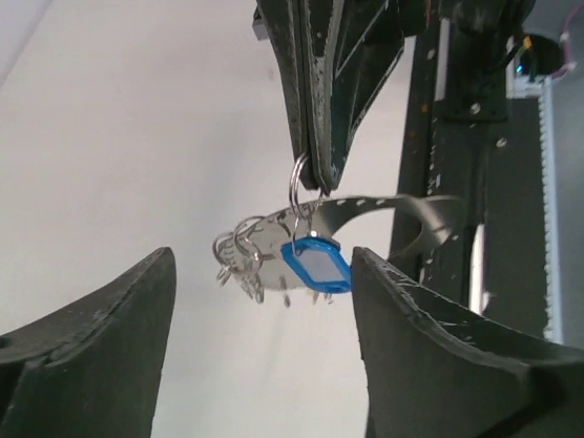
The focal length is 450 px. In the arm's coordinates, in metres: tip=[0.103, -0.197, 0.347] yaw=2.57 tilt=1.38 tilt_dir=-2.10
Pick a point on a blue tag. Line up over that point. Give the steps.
Blue tag: pixel (315, 262)
Where the gripper would land: (346, 383)
Gap right in the image ≈ 0.015 m (measured in the arm's xy plane; from this camera angle, the point appears left of the landing spot)
Gap up in the image ≈ 0.007 m
Image right, in the arm's axes = (cos(yaw), sin(yaw)) = (cos(2.57), sin(2.57)) = (-0.841, 0.541)
Image up, in the arm's axes = (-sin(yaw), cos(yaw)) = (-0.541, -0.841)
Move = gap right * image right + gap up * image up = 0.015 * (-0.841, 0.541) + 0.007 * (-0.541, -0.841) = (-0.016, 0.002) m
Goal = tip + move = (0.103, -0.197) + (-0.016, 0.002) = (0.087, -0.195) m
Length of the move = sqrt((-0.016)^2 + 0.002^2) = 0.016 m
Lined up before the move (within 0.02 m)? 0.016 < 0.02, so yes
